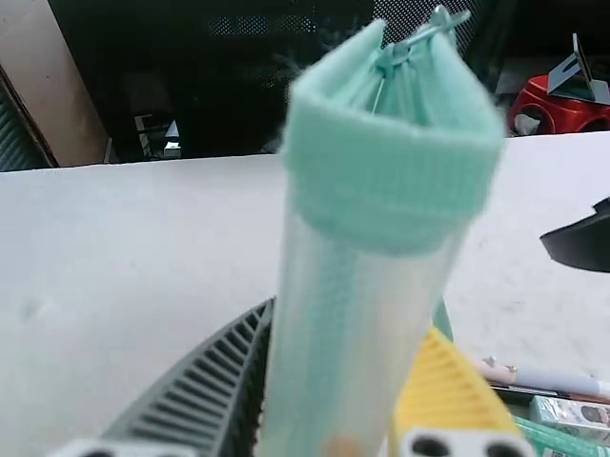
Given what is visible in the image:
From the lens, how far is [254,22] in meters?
0.507

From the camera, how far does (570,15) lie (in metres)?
1.358

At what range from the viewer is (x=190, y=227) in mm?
381

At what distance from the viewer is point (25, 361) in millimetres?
274

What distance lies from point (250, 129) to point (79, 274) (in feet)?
1.158

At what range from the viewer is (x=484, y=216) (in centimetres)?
39.9

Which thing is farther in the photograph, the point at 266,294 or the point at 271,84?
the point at 271,84

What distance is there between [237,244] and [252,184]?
0.092 metres

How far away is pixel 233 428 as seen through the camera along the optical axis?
8.5 cm

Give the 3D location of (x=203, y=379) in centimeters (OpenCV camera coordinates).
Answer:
(-2.2, 3.3, 9.5)

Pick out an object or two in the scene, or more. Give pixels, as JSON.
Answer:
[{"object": "pouch", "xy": [381, 200]}]

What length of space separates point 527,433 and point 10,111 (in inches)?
37.20

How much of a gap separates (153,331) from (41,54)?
2.956ft

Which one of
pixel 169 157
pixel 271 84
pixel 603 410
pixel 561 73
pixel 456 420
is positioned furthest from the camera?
pixel 561 73

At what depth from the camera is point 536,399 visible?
24.9cm

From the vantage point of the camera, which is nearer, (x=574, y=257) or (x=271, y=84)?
(x=574, y=257)

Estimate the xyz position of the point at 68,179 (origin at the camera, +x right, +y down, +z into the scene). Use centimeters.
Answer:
(-23.7, -5.1, 43.4)

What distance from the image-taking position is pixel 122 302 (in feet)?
1.026
